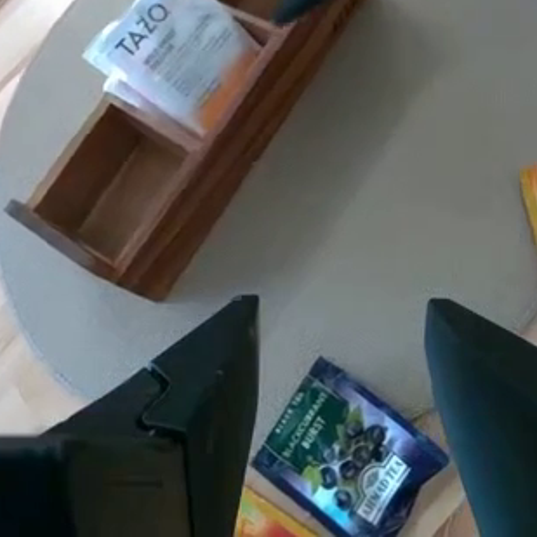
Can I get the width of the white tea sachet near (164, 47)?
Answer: 73 mm
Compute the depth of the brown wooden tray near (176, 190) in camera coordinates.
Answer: 289 mm
